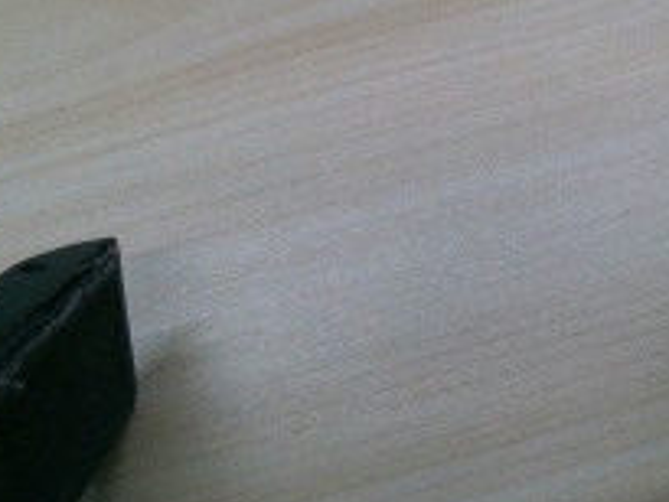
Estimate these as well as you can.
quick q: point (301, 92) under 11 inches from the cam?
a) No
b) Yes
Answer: b)
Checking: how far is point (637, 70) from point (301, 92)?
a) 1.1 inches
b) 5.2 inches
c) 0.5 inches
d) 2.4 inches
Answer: d)
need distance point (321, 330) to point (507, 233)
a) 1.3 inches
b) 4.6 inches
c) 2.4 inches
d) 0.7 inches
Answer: a)
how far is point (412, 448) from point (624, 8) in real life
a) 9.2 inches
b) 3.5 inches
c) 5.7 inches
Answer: b)
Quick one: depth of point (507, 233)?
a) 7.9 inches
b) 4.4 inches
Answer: b)
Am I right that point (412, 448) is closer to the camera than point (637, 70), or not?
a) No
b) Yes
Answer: b)
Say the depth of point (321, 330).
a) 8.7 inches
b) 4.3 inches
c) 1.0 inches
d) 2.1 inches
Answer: b)
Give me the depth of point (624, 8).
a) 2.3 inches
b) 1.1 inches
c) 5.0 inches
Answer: c)
